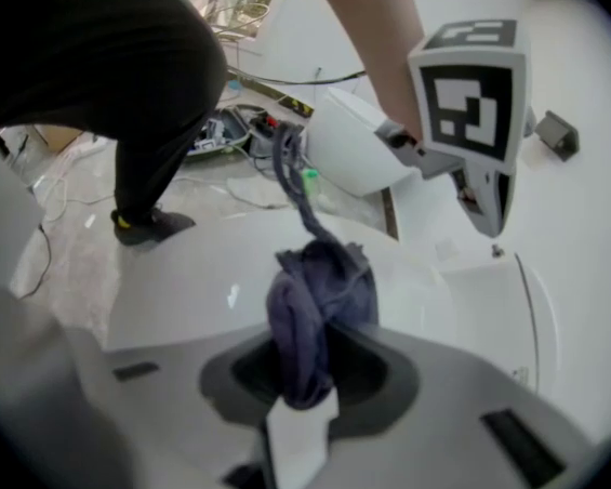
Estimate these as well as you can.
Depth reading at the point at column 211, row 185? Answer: 633mm
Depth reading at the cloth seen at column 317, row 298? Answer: 100mm
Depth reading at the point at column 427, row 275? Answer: 241mm
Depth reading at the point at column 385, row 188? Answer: 1220mm
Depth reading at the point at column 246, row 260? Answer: 145mm
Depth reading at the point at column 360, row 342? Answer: 71mm
